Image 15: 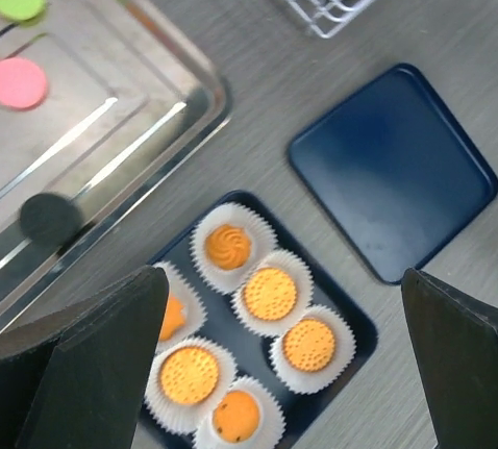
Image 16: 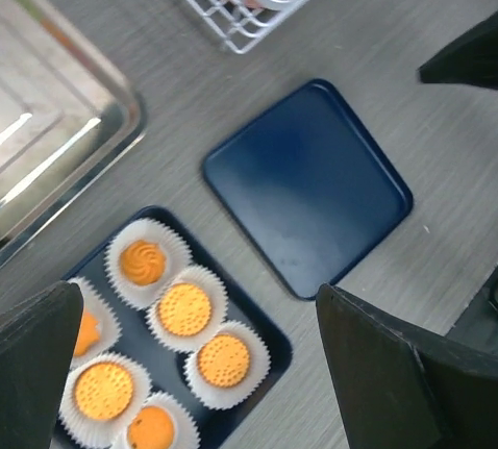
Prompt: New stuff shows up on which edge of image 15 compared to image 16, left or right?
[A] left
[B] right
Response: A

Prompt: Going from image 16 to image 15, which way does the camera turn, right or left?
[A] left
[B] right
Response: A

